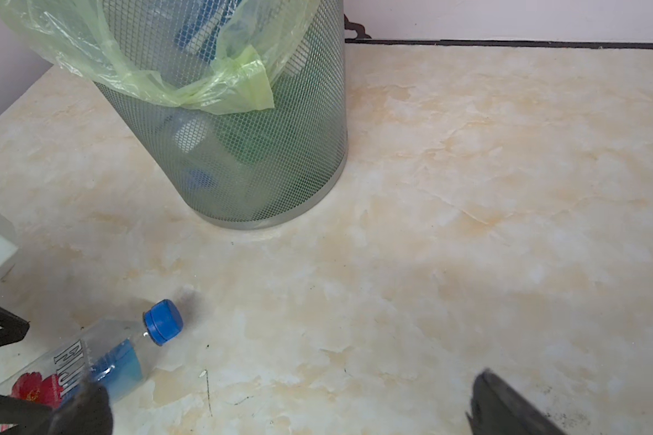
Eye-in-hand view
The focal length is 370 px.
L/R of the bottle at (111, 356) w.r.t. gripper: Left
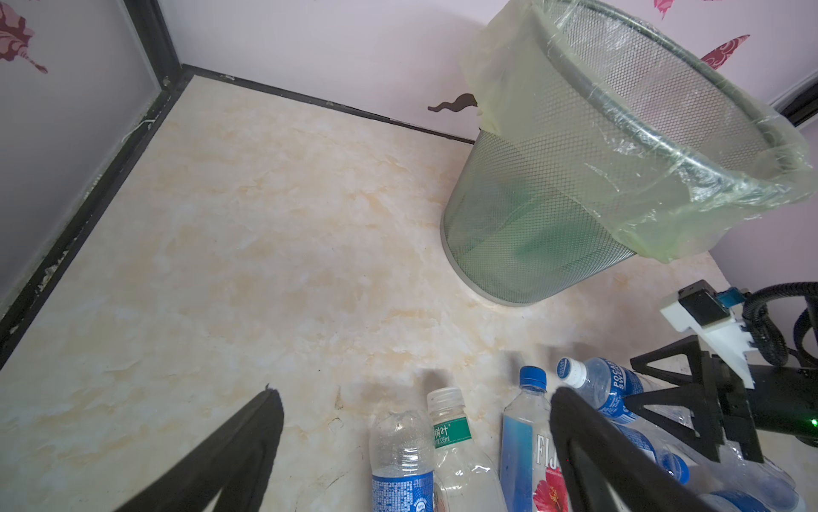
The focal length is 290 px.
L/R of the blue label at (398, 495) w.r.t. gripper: Left
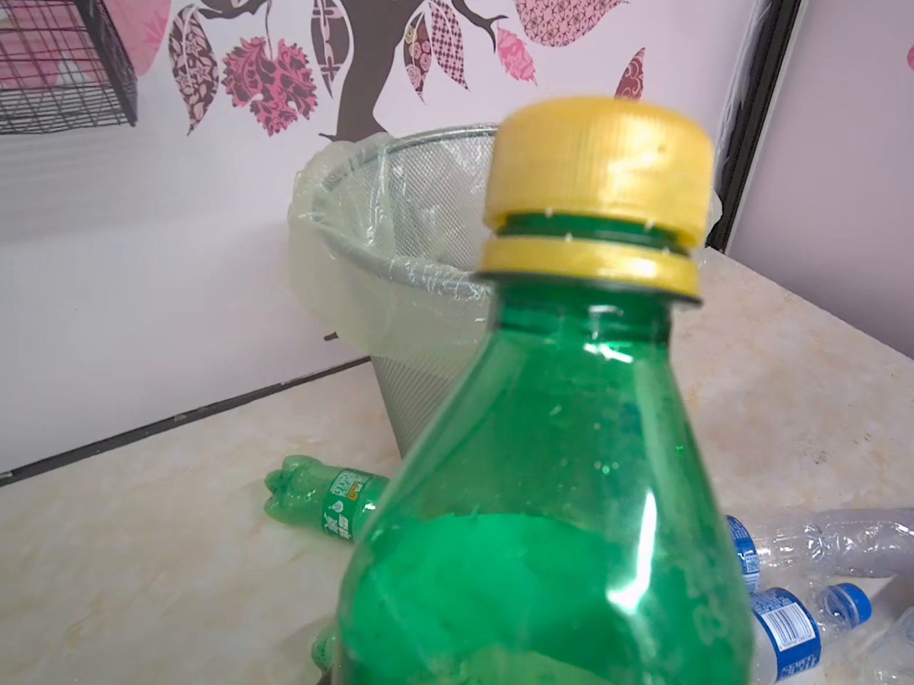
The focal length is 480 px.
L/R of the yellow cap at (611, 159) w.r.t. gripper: Right
